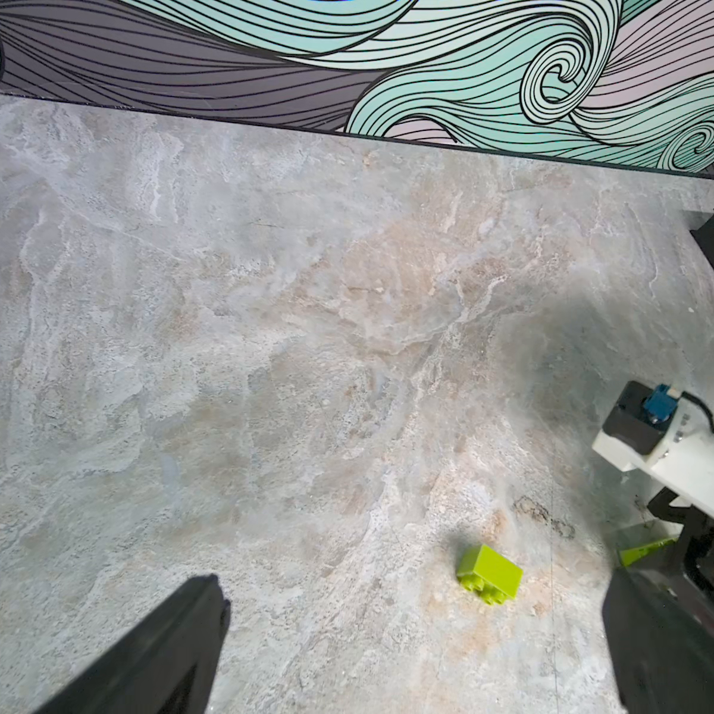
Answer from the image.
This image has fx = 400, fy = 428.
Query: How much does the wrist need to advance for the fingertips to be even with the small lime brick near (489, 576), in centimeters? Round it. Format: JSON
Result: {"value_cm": 11}
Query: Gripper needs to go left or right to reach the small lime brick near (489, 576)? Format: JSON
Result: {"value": "right"}
